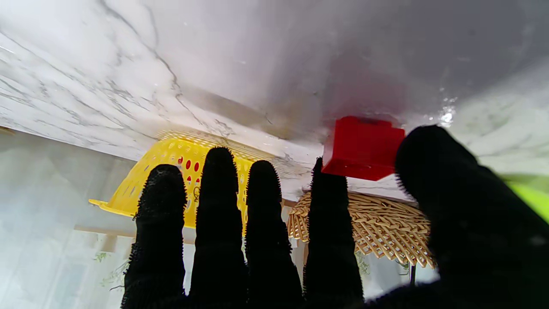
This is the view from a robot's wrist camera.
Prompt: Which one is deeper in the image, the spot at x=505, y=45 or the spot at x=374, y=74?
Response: the spot at x=374, y=74

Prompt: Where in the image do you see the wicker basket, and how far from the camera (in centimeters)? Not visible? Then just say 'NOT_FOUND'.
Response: x=369, y=228, 27.9 centimetres

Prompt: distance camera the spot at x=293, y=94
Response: 10.6 centimetres

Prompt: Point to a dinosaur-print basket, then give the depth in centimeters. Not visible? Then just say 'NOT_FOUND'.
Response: NOT_FOUND

